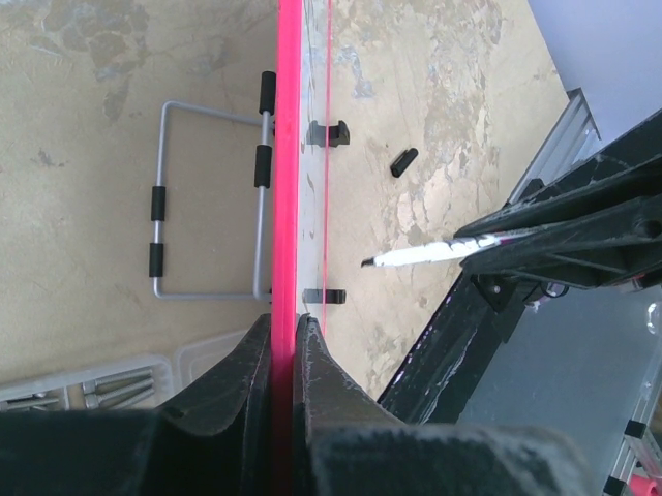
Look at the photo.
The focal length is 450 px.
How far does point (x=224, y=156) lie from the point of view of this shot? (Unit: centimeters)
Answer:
Approximately 37.0 centimeters.
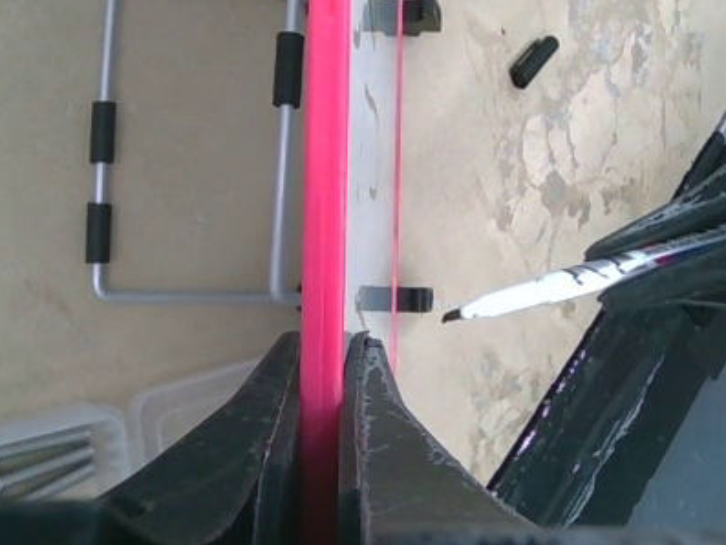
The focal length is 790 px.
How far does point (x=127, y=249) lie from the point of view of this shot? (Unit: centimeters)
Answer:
Approximately 35.0 centimeters.
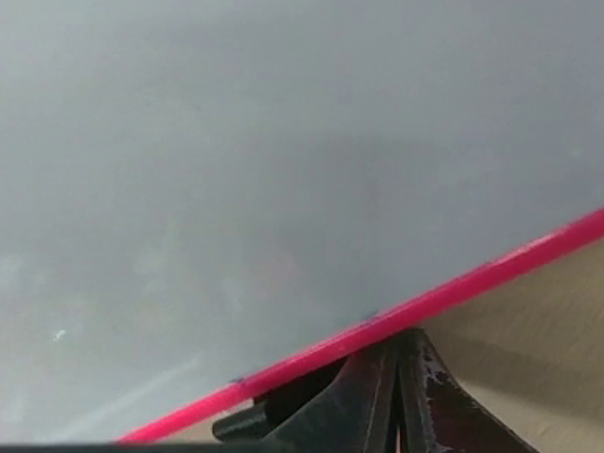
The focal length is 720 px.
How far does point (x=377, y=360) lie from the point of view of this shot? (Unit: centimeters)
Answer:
Approximately 11.7 centimeters.
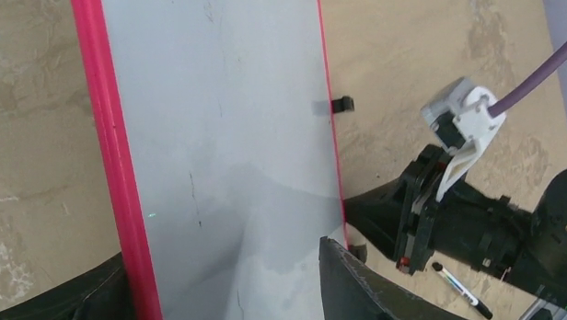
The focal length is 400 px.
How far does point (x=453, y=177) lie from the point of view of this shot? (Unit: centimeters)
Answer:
Approximately 29.3 centimeters.
